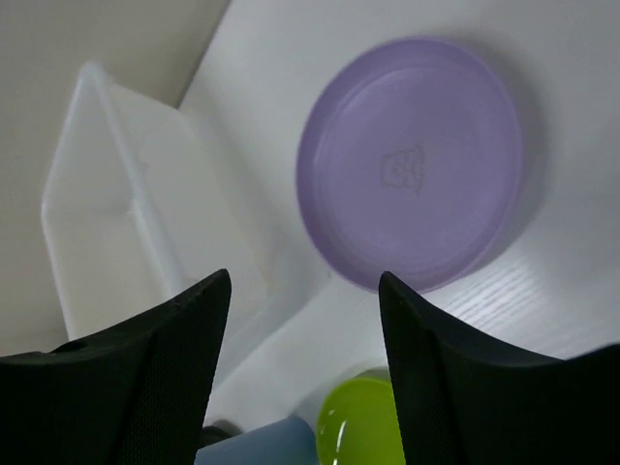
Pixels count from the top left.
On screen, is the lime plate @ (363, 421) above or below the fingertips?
below

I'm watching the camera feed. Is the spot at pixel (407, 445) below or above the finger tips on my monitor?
below

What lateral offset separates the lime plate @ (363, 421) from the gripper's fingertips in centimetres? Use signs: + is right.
+4.6

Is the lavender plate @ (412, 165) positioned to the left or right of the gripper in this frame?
right

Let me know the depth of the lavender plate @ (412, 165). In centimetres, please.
31.2

